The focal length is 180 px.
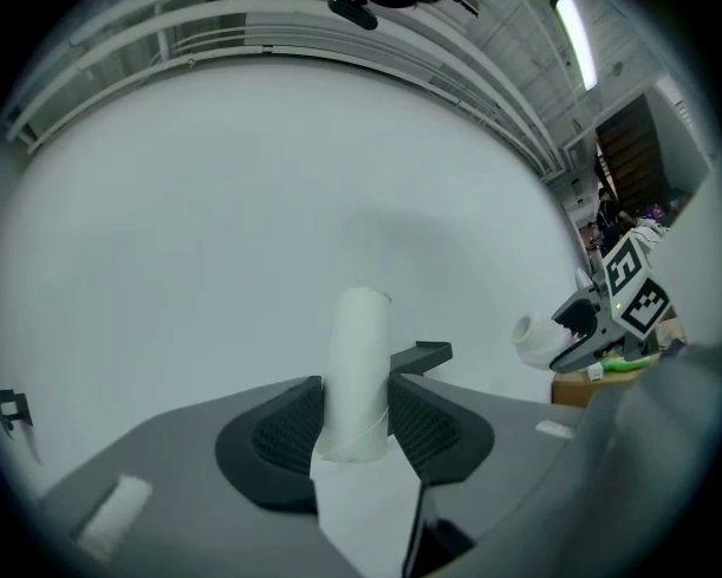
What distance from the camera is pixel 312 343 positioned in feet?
0.847

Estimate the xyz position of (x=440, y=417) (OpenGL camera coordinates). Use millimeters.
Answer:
(30, -48, -55)

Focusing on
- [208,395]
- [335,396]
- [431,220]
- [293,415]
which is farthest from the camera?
[431,220]

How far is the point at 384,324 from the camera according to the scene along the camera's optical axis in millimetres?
109

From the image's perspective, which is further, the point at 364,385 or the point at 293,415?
the point at 364,385

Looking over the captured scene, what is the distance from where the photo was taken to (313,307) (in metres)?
0.271

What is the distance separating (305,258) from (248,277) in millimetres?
95

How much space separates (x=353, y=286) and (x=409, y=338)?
0.458ft

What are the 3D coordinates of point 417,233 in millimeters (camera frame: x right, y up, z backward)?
(129, 126, -386)

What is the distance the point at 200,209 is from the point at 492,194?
3.201 feet

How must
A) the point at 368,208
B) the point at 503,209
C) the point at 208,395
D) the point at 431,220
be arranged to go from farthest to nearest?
the point at 503,209
the point at 431,220
the point at 368,208
the point at 208,395

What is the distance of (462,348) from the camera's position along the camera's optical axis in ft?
1.163

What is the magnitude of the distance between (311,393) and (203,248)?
0.301 metres

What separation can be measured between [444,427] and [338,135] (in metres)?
0.596

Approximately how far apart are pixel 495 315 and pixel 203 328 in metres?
0.637

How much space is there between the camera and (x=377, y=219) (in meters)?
0.357

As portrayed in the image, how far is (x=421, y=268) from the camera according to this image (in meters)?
0.363

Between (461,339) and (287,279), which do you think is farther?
(461,339)

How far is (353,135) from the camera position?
1.377ft

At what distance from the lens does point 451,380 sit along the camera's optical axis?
32.7 centimetres

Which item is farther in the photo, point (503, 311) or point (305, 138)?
point (503, 311)

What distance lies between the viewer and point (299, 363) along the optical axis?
24.4 centimetres

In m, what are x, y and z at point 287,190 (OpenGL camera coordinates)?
(-0.141, 0.191, -0.305)
